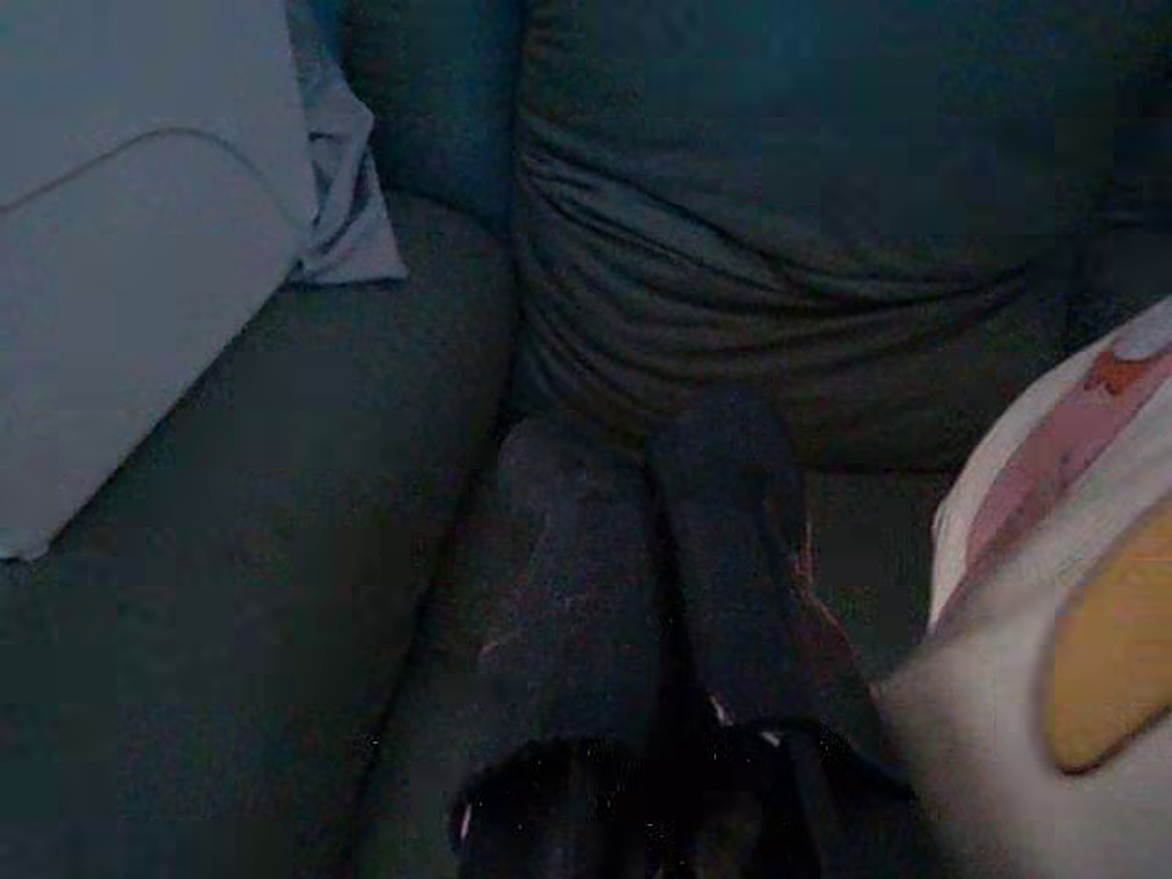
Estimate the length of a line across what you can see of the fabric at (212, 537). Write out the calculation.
True span ~ 17.0 cm
Opposite edges: (95, 498), (416, 605)
Span in pixels = sqrt((416 - 95)**2 + (605 - 498)**2) = 338 px
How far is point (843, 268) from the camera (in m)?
0.57
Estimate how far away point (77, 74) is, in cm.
29.7
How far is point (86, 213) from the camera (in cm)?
31.1
